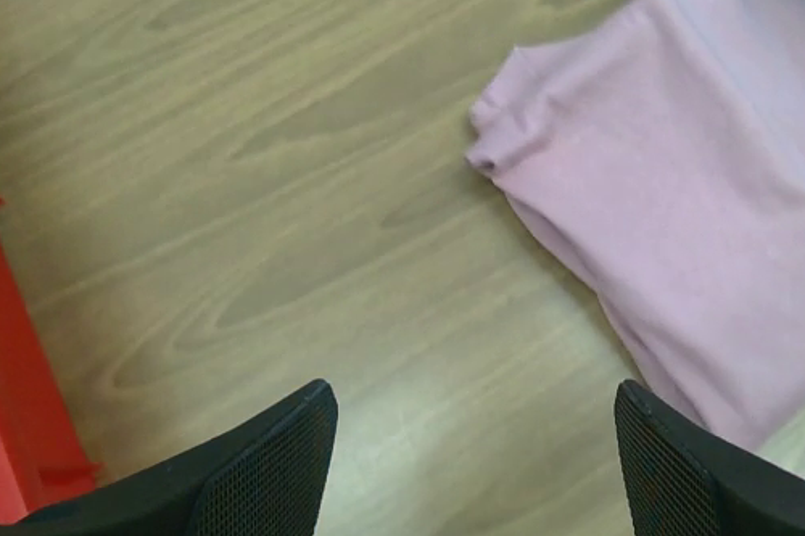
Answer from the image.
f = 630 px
Q1. Measure the gap from the fingertips to the fabric at pixel <757, 179>. (in inches)
A1. approx. 8.4 in

